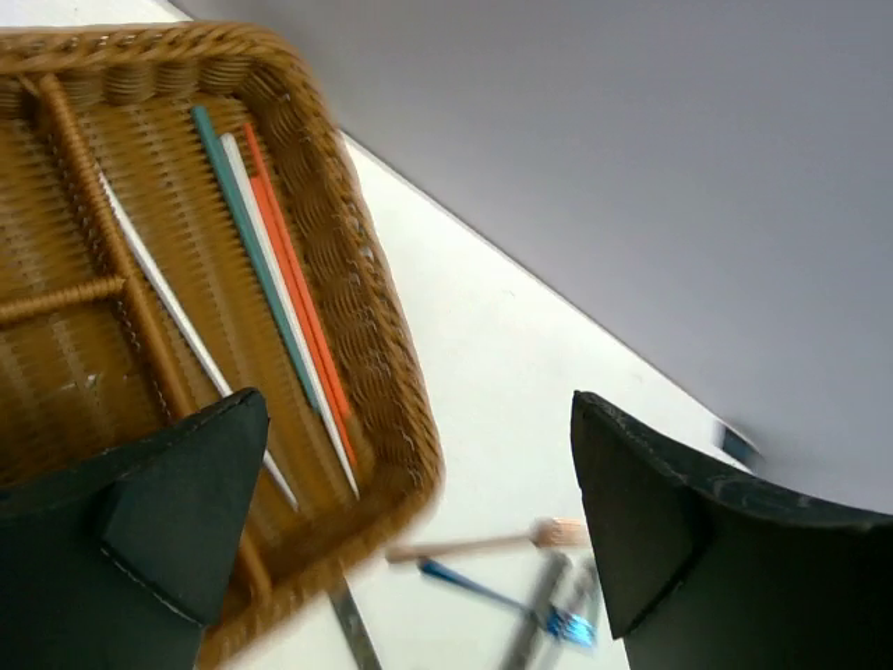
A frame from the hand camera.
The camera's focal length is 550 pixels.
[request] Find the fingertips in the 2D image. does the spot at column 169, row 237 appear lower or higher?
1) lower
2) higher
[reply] 2
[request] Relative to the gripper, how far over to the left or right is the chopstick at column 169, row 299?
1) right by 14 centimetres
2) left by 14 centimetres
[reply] 2
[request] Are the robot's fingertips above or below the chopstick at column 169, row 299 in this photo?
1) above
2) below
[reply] 2
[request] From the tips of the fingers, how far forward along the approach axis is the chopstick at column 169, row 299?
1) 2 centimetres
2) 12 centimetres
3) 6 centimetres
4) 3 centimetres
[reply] 2
